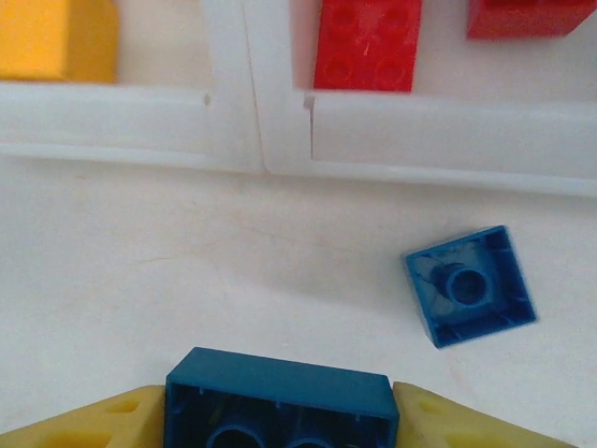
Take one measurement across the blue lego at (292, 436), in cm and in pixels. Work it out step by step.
Actual size ≈ 4.6 cm
Edge pixels: (165, 431), (394, 440)
Size in the image = √((394 − 165)² + (440 − 431)²) = 229 px
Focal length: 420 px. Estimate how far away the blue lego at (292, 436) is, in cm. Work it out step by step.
Distance from the camera = focal length × actual size ÷ size in the image = 420 × 4.6 ÷ 229 = 8.4 cm
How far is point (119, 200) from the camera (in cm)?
17.7
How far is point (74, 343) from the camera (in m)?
0.18
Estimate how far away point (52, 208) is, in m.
0.18
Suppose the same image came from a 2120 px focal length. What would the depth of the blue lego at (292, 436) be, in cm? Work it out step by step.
Distance from the camera = focal length × actual size ÷ size in the image = 2120 × 4.6 ÷ 229 = 42.6 cm
